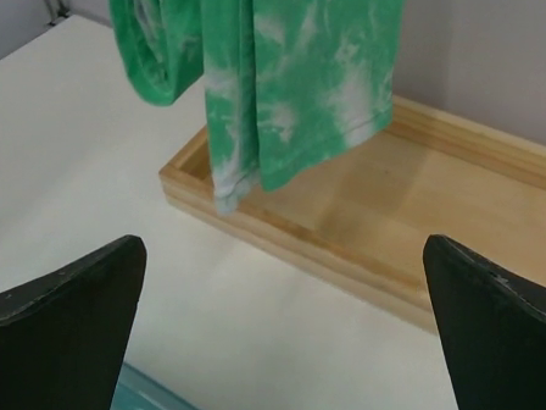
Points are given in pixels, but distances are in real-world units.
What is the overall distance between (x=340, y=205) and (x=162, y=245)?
19.3 cm

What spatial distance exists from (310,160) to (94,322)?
0.24m

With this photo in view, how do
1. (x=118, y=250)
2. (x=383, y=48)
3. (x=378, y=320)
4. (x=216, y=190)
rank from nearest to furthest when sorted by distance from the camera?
(x=118, y=250), (x=216, y=190), (x=383, y=48), (x=378, y=320)

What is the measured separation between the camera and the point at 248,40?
0.844ft

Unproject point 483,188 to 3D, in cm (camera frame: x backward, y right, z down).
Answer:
(-52.6, 23.7, -1.8)

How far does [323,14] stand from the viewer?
0.918 ft

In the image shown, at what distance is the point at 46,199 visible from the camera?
54.9 centimetres

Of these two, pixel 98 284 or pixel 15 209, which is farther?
pixel 15 209

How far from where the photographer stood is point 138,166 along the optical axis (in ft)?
1.89

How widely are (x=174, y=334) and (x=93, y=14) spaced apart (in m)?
0.61

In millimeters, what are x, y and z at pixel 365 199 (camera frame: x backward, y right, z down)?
(-523, 102, -6)

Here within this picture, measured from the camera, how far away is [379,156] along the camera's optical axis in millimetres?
561

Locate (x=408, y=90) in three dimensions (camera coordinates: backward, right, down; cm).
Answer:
(-57.0, 16.6, -13.9)

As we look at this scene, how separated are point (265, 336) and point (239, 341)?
23 millimetres

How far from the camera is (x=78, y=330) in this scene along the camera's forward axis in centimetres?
10.8

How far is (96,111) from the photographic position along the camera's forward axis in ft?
2.10

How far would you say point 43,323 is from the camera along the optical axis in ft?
0.30

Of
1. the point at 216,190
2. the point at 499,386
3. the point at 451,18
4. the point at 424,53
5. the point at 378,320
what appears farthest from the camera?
the point at 424,53

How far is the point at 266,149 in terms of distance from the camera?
0.30 metres

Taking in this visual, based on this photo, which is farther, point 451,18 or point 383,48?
point 451,18

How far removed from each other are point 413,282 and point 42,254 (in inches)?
14.66

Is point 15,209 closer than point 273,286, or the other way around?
point 273,286

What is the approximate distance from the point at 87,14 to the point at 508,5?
26.40 inches
